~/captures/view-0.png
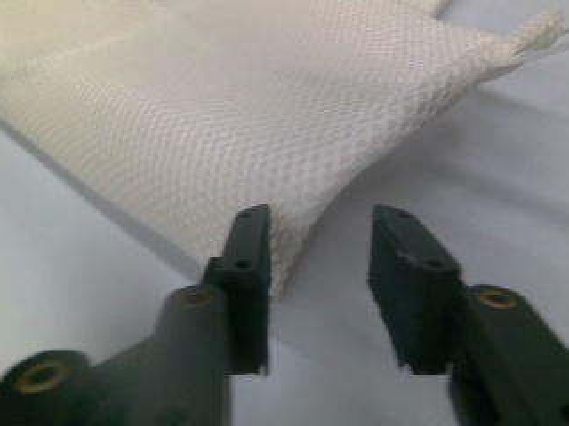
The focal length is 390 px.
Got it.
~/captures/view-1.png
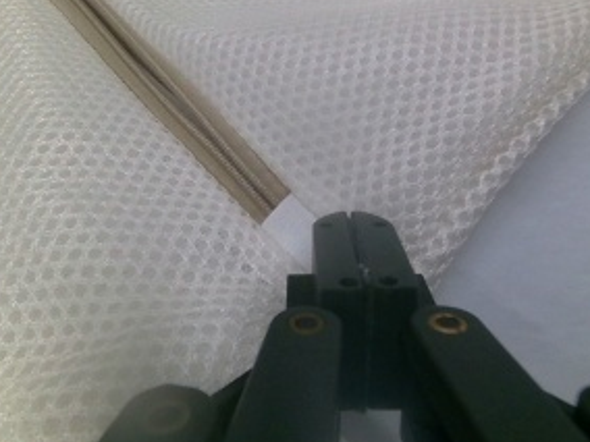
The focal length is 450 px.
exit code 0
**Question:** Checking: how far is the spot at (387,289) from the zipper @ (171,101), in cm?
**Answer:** Estimated: 8.9 cm.

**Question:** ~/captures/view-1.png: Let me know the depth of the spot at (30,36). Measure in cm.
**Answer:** It's about 15.3 cm away.

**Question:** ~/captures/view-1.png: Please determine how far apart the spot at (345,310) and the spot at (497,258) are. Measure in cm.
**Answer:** It comes to 4.2 cm.

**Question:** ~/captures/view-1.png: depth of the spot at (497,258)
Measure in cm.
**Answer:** Maybe 9.6 cm.

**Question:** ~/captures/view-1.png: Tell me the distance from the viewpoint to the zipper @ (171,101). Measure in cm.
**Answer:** 13.1 cm.

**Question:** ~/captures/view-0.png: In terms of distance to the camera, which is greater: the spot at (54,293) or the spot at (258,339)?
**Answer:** The spot at (54,293) is farther.

